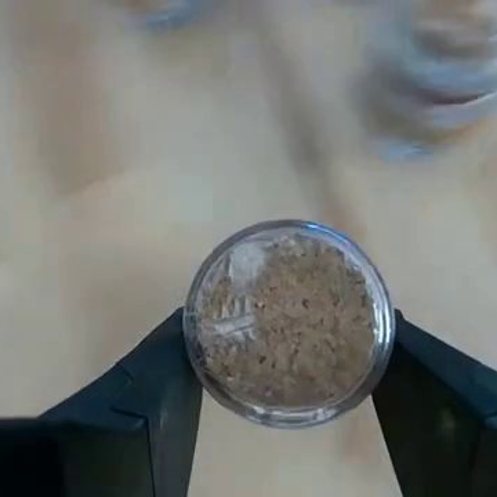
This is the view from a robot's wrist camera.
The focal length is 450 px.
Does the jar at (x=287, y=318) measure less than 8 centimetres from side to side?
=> yes
